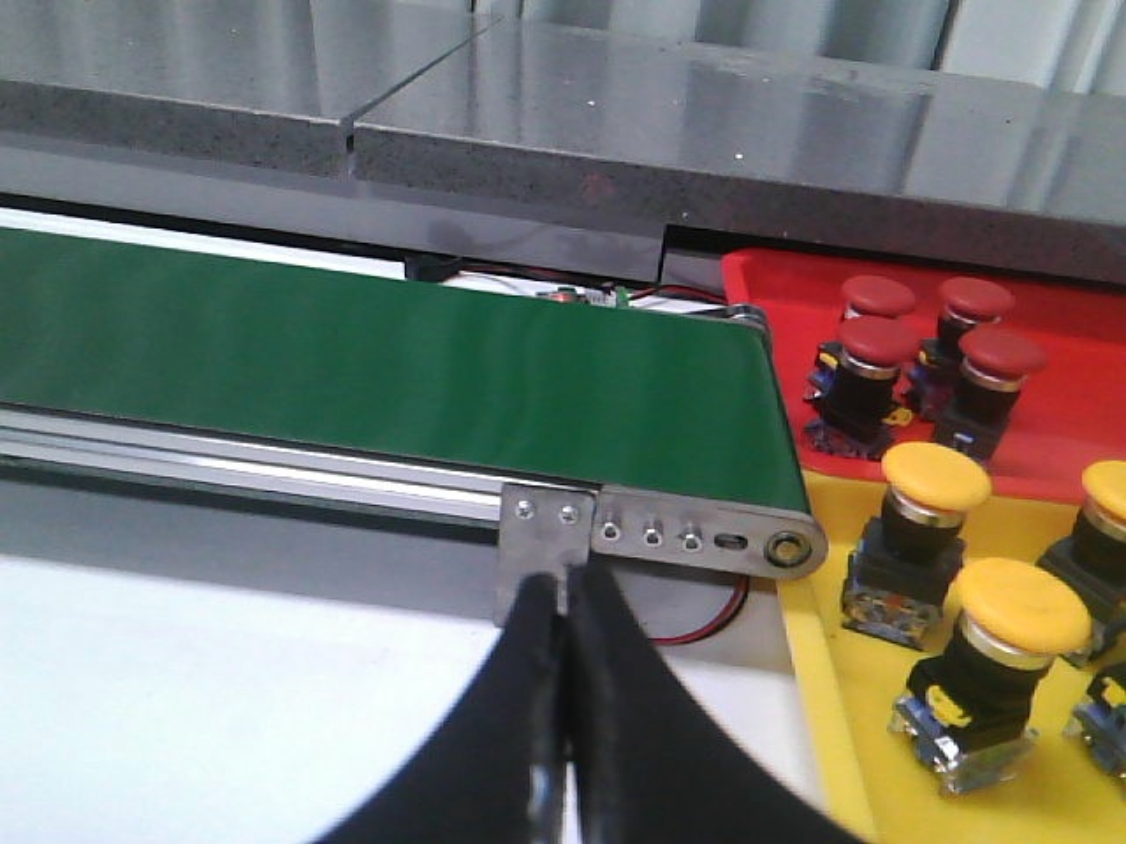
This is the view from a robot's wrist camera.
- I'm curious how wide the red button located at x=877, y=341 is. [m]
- 0.035m
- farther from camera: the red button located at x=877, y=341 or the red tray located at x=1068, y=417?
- The red tray
